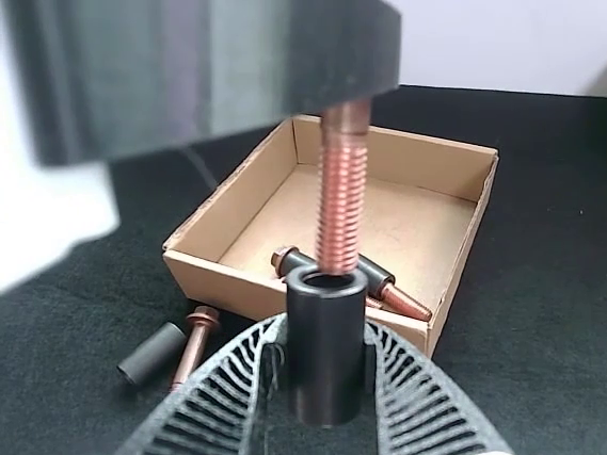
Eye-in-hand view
| grip width for the loose sleeve at <150, 355> (meters) | 0.017 |
| closest between the black sleeve at <325, 368> and the loose sleeve at <150, 355> | black sleeve |
| distance between the black sleeve at <325, 368> and the box at <400, 144> (meters) | 0.252 |
| the loose sleeve at <150, 355> to the loose bolt at <193, 341> dist (meters) | 0.023 |
